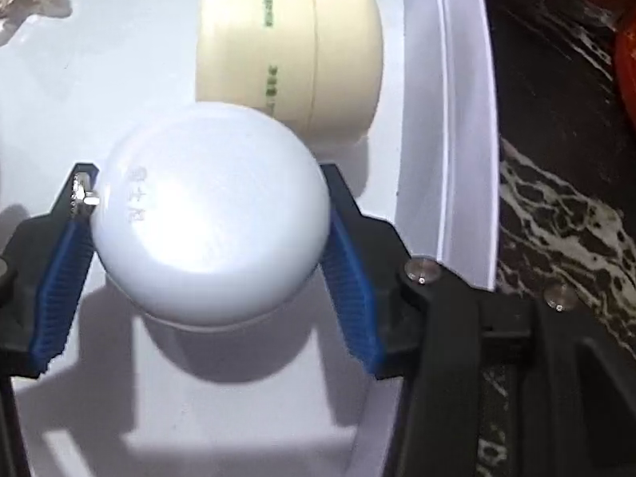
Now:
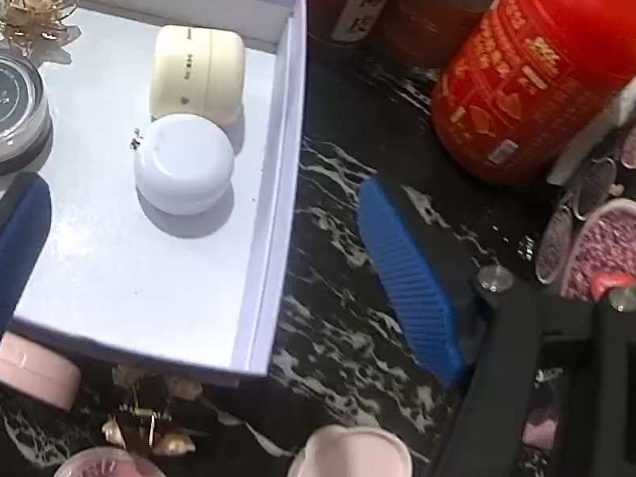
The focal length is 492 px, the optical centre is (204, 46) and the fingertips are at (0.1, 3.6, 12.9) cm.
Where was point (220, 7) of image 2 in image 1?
out of view
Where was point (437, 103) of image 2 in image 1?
[629, 65]
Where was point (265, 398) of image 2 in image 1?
out of view
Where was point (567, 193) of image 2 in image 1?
out of view
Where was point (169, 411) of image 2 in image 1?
out of view
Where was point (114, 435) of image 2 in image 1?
out of view
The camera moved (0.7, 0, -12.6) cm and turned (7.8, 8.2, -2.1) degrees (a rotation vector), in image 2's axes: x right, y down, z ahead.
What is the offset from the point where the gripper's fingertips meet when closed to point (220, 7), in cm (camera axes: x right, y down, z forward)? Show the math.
In image 1: out of view, so can't triangulate
Estimated depth ≈ 32.0 cm
Right of the camera = (x − centre x) × depth ÷ focal length = (220 − 204) × 32.0 ÷ 492 = 1.0 cm
Down from the camera = (y − centre y) × depth ÷ focal length = (7 − 46) × 32.0 ÷ 492 = -2.5 cm
From the fingertips = (right, down, depth) − fingertips = (1.0, -2.5, 32.0) − (0.1, 3.6, 12.9) = (0.9, -6.1, 19.1) cm
If I closed now, would that point be between the fingertips? no
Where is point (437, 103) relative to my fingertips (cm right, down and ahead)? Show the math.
In image 1: (629, 65)
Lens distortion: too large to triangulate
Estimated depth ≈ 30.7 cm
Right of the camera ≈ 15.9 cm
Down from the camera ≈ 3.9 cm
From the fingertips = (right, down, depth) − fingertips = (15.9, 3.9, 30.7) − (0.1, 3.6, 12.9) = (15.8, 0.3, 17.8) cm
If I closed now, would that point be between the fingertips? no
